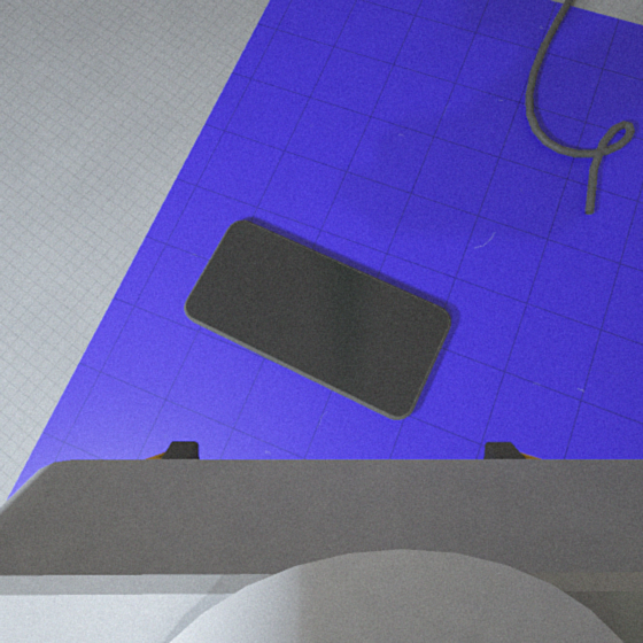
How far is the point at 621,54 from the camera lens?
374 millimetres

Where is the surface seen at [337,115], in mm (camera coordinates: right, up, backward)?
(11, 149, -372)

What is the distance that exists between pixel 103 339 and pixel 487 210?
0.27 meters

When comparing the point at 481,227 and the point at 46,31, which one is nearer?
the point at 481,227

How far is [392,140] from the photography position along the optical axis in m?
0.36

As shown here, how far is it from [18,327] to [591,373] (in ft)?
1.21

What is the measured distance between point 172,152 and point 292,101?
0.310ft

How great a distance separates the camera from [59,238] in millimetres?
358

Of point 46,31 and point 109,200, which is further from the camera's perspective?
point 46,31

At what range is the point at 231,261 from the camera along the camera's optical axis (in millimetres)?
338

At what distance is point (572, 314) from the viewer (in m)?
0.33

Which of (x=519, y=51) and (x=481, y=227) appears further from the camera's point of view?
(x=519, y=51)

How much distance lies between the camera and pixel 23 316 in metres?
0.34

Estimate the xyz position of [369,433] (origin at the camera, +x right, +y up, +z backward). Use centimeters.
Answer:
(2.9, -6.8, -31.3)

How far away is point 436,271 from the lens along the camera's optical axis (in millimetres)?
338

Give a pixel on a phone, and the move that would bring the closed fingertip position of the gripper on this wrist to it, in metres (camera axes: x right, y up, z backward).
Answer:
[319, 318], offset (-0.007, 0.039, -0.184)

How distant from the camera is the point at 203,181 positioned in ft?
1.19

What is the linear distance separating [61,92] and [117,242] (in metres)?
0.14
